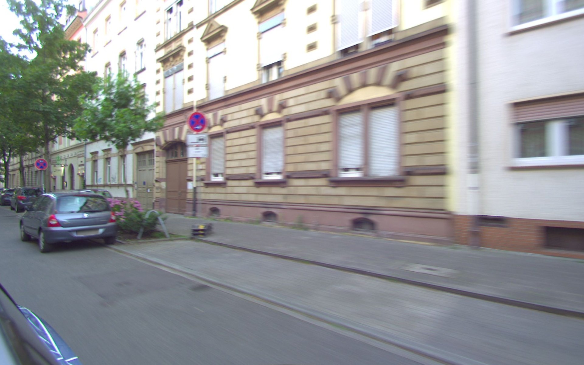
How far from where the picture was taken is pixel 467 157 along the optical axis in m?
6.85

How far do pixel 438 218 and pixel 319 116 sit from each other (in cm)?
449

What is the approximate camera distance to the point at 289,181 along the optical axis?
10321 millimetres

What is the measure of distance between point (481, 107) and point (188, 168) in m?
11.8

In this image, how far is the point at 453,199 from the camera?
7056 millimetres

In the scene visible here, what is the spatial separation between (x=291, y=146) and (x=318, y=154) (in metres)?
1.13

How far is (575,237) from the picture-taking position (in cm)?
578

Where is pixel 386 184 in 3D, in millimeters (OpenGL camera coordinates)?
(2638, -86, -8055)

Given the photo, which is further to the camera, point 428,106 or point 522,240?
point 428,106

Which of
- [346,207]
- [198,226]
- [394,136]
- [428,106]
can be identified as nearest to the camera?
[428,106]

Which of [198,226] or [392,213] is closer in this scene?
[392,213]

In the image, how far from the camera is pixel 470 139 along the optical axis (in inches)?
269

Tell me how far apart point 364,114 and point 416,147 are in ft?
5.68

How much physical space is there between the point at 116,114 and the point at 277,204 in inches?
231

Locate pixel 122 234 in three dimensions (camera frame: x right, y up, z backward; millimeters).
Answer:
(-5363, -1664, -9858)

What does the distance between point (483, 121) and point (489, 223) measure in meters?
2.15

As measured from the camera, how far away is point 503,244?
636cm

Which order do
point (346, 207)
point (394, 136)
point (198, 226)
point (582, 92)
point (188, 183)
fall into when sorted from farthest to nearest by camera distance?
1. point (188, 183)
2. point (198, 226)
3. point (346, 207)
4. point (394, 136)
5. point (582, 92)

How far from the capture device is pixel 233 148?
1230 cm

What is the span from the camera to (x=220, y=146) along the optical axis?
514 inches

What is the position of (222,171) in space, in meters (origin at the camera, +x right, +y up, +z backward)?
(-2.80, 0.42, -13.07)

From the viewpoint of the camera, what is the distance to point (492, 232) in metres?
6.53

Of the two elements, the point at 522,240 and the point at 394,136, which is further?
the point at 394,136
